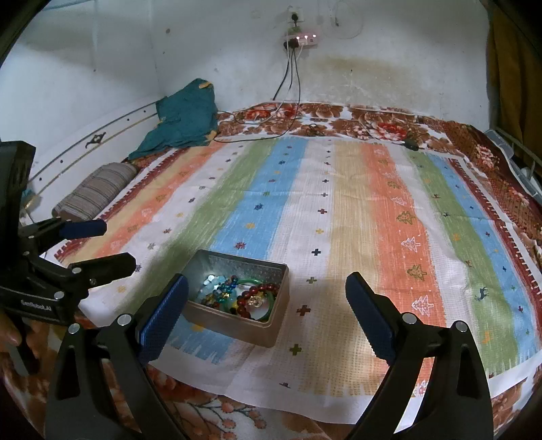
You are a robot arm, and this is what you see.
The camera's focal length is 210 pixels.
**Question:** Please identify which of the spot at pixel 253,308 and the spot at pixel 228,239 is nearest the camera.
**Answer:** the spot at pixel 253,308

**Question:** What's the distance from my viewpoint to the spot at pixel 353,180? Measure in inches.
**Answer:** 20.0in

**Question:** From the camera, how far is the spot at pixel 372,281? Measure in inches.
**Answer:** 11.4in

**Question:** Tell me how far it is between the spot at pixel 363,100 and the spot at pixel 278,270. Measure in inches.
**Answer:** 40.2in

